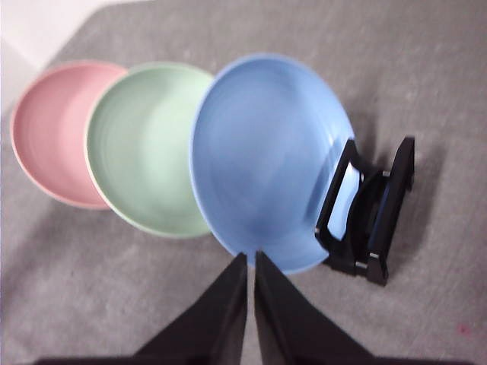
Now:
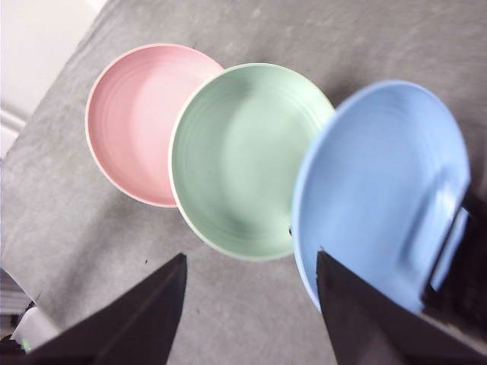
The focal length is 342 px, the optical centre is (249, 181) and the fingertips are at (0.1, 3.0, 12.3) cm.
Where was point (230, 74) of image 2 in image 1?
[139, 76]
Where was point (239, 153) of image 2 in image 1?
[158, 149]
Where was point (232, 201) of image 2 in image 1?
[156, 193]
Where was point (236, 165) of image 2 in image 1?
[157, 159]
